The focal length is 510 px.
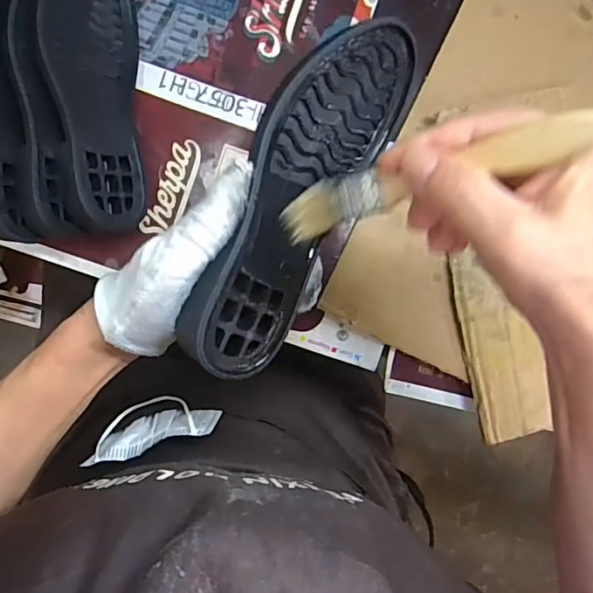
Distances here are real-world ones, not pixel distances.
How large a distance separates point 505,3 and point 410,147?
263 millimetres

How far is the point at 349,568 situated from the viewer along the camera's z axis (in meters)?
0.20

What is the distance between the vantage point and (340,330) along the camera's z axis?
0.40 meters

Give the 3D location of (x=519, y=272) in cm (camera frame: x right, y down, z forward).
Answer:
(8.8, -0.9, 20.8)

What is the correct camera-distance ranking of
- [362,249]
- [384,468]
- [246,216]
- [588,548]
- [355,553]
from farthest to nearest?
[384,468]
[362,249]
[588,548]
[246,216]
[355,553]

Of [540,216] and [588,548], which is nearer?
[540,216]

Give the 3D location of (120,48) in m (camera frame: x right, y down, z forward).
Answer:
(-0.132, -0.184, 0.386)

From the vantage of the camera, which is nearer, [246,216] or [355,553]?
[355,553]

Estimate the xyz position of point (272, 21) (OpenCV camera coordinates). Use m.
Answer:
(-0.019, -0.212, 0.409)

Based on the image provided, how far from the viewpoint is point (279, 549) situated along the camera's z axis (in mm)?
187

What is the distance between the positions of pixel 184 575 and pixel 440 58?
0.39 m

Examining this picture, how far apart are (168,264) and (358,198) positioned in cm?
9.8

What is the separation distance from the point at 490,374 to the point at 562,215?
0.733ft

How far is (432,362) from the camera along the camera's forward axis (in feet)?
1.35

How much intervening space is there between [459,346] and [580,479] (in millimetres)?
146

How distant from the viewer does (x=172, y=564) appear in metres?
0.16

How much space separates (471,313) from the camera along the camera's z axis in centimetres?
40.0

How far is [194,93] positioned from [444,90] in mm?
192

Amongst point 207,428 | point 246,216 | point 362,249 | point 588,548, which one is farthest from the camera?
point 362,249

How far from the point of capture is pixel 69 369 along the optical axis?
0.27m

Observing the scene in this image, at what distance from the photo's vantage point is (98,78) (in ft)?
1.21

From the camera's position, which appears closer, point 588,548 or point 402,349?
point 588,548

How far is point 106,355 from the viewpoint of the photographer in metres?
0.28
